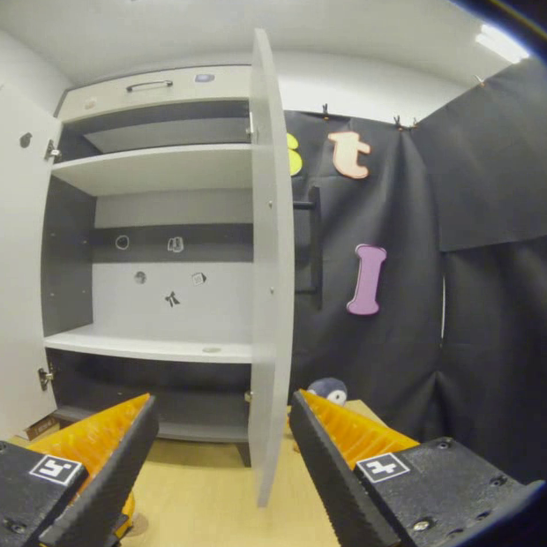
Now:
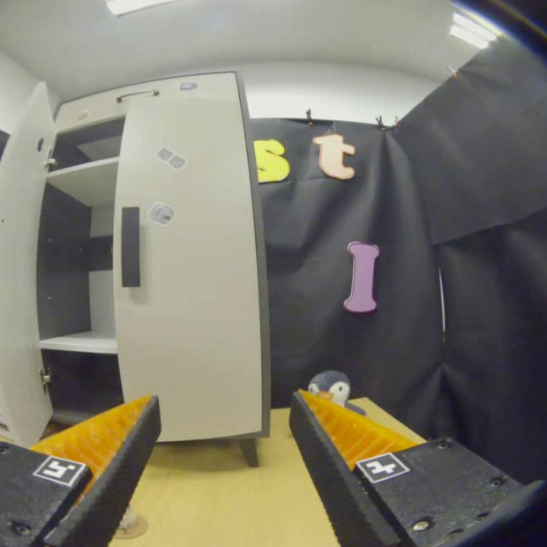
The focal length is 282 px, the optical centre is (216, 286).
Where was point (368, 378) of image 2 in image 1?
[364, 381]
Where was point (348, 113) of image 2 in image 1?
[366, 110]
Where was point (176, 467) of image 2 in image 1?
[174, 466]
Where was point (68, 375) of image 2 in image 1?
[72, 371]
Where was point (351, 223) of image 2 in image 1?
[360, 224]
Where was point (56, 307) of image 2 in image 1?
[58, 303]
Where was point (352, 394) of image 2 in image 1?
[349, 399]
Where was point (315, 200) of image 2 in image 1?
[326, 198]
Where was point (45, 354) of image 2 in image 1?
[49, 352]
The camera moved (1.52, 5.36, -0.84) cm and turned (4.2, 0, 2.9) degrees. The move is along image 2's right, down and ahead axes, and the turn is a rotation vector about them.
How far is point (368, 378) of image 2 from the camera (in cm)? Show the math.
Match in image 1: (364, 381)
Lens distortion: too large to triangulate
Estimated depth ≈ 94.0 cm
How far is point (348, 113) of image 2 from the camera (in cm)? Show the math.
Match in image 1: (366, 110)
Lens distortion: too large to triangulate
Estimated depth ≈ 102.1 cm
